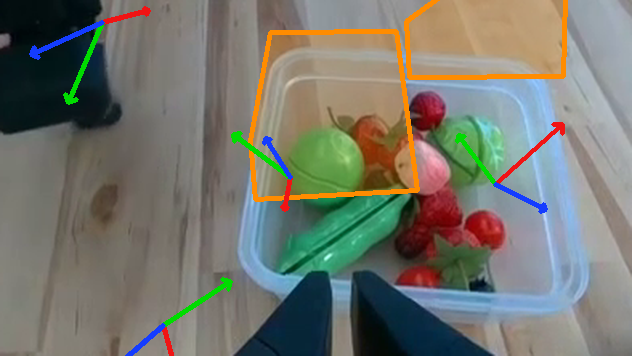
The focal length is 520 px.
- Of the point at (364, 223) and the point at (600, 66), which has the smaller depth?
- The point at (364, 223) is the nearer one.
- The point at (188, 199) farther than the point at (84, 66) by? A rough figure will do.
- The point at (188, 199) is 130 millimetres farther back.
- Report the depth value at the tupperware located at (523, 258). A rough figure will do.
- Somewhere near 361 millimetres.
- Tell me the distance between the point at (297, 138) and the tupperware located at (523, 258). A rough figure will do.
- Roughly 180 millimetres in a straight line.
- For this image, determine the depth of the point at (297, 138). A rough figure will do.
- Maybe 389 millimetres.
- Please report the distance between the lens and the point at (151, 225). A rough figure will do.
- Its depth is about 372 millimetres.
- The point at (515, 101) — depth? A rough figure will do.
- Roughly 387 millimetres.
